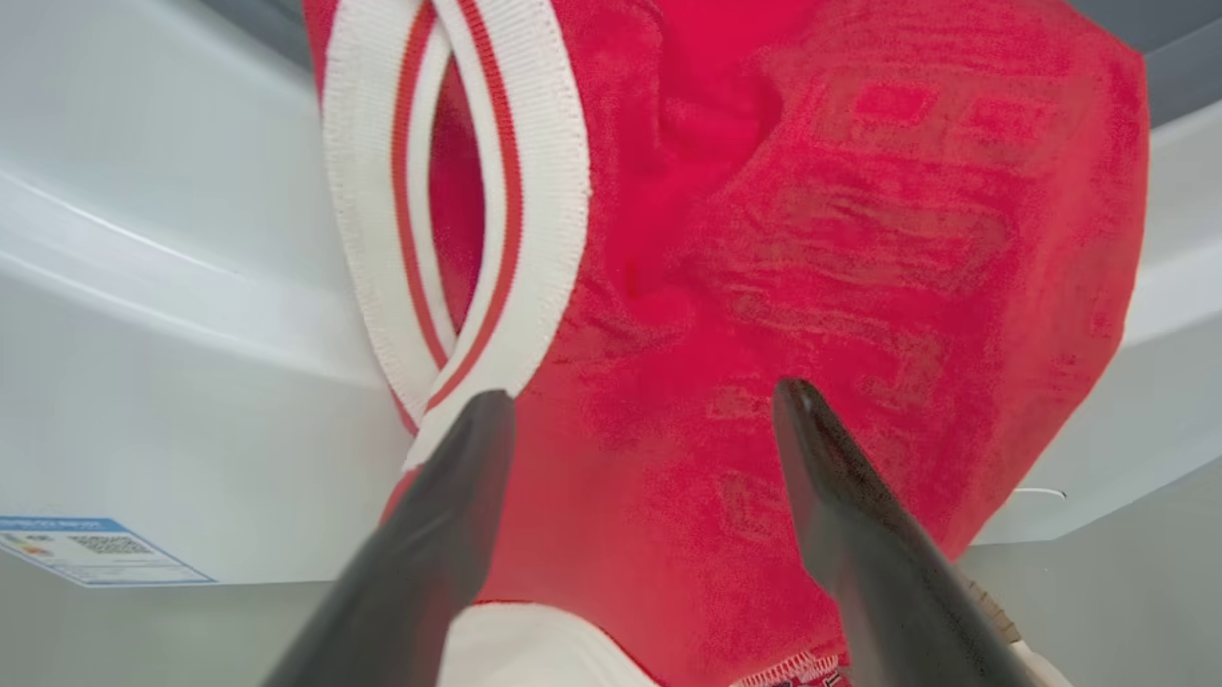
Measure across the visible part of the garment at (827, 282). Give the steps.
Real size ≈ 18.1 cm
Endpoints: (358, 296), (1134, 274)
Size in pixels = √((1134 - 358)² + (296 - 274)²) = 776 px
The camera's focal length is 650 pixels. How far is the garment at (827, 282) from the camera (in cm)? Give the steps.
Depth = focal length × real size / size in pixels = 650 × 18.1 / 776 = 15.2 cm
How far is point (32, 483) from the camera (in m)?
0.204
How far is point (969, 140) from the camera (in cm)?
14.2
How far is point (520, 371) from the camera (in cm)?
14.2
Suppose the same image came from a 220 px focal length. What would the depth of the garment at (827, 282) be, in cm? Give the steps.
Depth = focal length × real size / size in pixels = 220 × 18.1 / 776 = 5.1 cm
